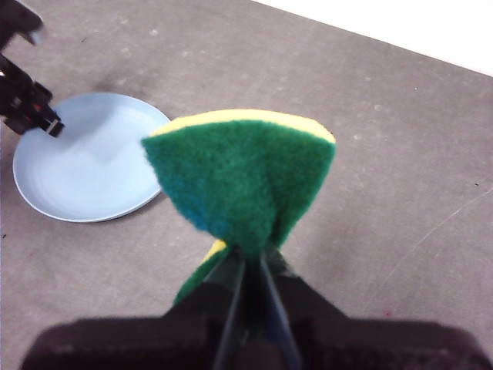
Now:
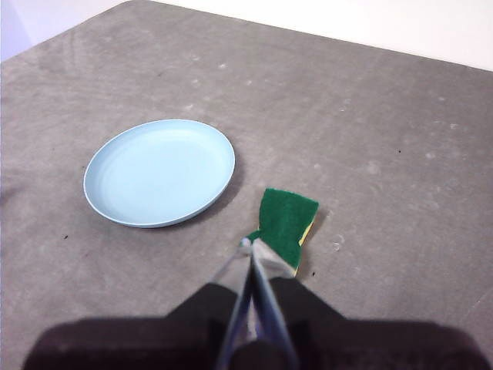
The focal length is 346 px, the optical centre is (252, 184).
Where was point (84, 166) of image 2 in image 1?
[10, 154]
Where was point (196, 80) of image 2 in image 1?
[127, 49]
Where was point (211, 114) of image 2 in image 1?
[147, 91]
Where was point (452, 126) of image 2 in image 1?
[376, 107]
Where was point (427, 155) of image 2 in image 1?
[355, 136]
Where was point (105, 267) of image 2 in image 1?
[53, 266]
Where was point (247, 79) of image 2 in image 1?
[183, 50]
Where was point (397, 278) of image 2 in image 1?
[330, 254]
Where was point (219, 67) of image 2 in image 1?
[151, 33]
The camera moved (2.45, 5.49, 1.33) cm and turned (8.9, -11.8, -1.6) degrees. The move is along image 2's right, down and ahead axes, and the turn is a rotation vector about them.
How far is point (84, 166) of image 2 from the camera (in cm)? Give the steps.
Same point in image 1: (10, 154)
Lens distortion: small
Corrected for the turn = (10, 154) rotated by (-8.9, 11.8, 1.6) degrees = (104, 203)
Shift in y = 203 - 166 = 37 px
Pixels from centre = 203 - 184 = 19 px
Depth = (focal length * move down - pixels from centre * move ahead) / shift = (346 * 5.49 - 19 * 1.33) / 37 = (1899.54 - 25.27) / 37 = 1874.27 / 37 = 50.7 cm
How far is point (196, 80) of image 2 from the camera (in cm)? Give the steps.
Same point in image 1: (127, 49)
Lens distortion: small
Corrected for the turn = (127, 49) rotated by (-8.9, 11.8, 1.6) degrees = (210, 111)
Shift in y = 111 - 80 = 31 px
Pixels from centre = 111 - 184 = -73 px
Depth = (focal length * move down - pixels from centre * move ahead) / shift = (346 * 5.49 - (-73) * 1.33) / 31 = (1899.54 - (-97.09)) / 31 = 1996.63 / 31 = 64.4 cm
